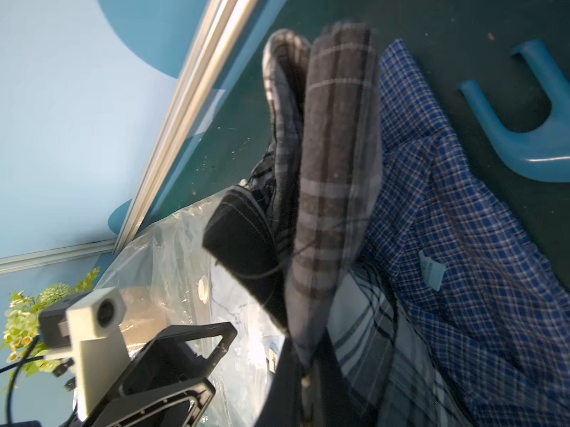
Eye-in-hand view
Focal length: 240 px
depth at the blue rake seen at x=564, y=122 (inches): 5
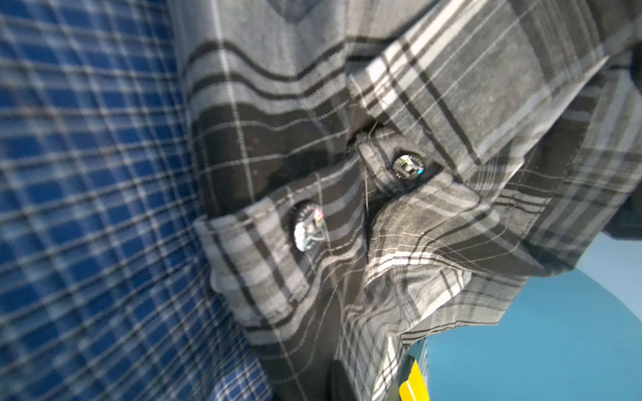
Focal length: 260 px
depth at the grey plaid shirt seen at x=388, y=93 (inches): 4
